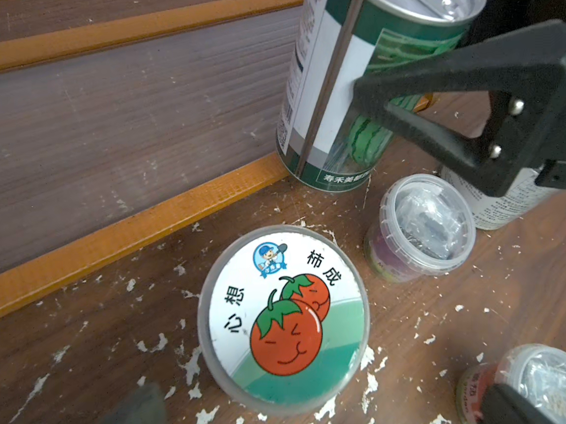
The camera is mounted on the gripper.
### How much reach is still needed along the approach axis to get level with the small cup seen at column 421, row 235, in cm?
approx. 13.6 centimetres

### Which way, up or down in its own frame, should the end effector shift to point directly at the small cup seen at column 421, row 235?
down

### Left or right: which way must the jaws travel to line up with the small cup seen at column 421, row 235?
right

